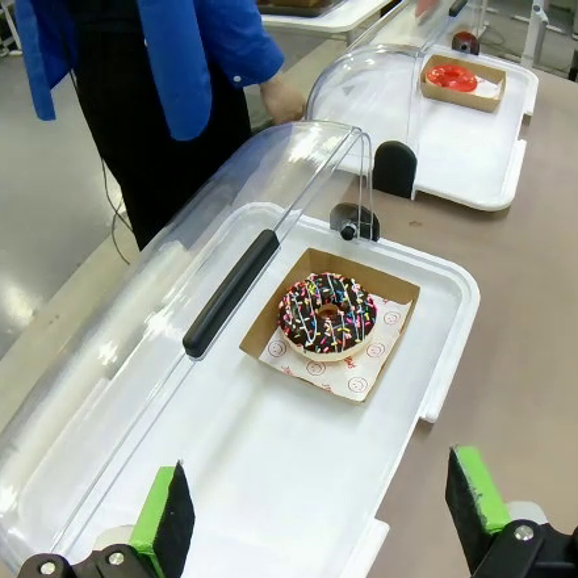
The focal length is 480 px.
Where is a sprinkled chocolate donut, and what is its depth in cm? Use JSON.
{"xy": [326, 311], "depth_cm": 44.7}
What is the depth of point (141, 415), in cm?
24.4
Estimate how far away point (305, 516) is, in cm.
38.0
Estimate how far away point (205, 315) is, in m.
0.261
